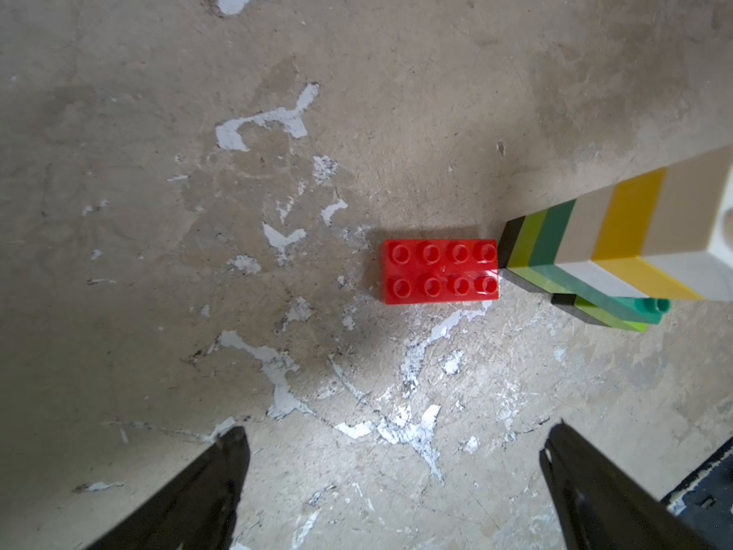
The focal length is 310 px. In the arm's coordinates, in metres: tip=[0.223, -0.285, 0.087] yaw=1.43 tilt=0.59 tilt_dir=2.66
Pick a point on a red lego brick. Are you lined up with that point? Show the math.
Red lego brick: at (442, 270)
Spot straight below the gripper: (372, 378)
Error right in the picture ≈ 0.034 m
Error up in the picture ≈ 0.056 m
Picture right, in the arm's axes = (cos(yaw), sin(yaw)) = (cos(1.43), sin(1.43)) = (0.140, 0.990)
Picture up, in the arm's axes = (-sin(yaw), cos(yaw)) = (-0.990, 0.140)
Move = error right × picture right + error up × picture up = 0.034 × (0.140, 0.990) + 0.056 × (-0.990, 0.140) = (-0.051, 0.042) m
New position = tip + move = (0.223, -0.285) + (-0.051, 0.042) = (0.172, -0.243) m
Length of the move = √((-0.051)² + 0.042²) = 0.066 m
Lined up (within 0.02 m)? 0.066 ≥ 0.02, so no
